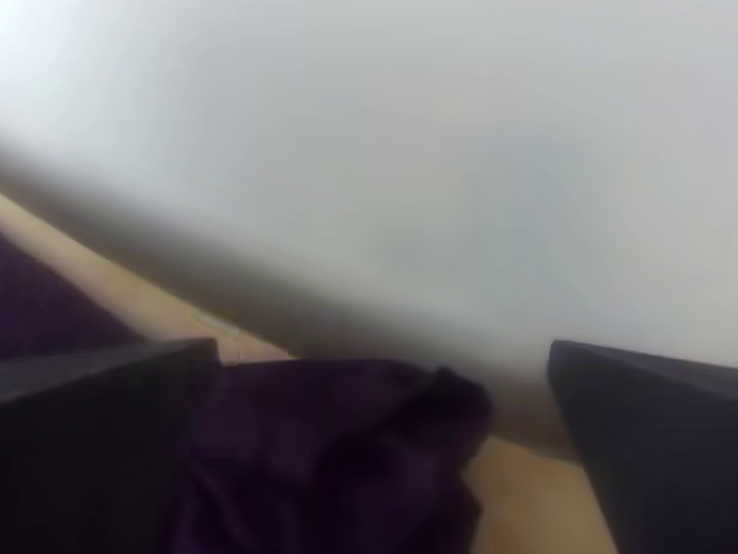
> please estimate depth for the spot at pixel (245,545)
The spot at pixel (245,545) has a depth from the camera of 8.8 in.
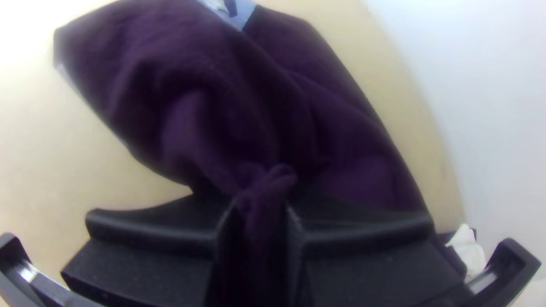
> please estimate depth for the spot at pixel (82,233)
The spot at pixel (82,233) has a depth from the camera of 4.8 in.
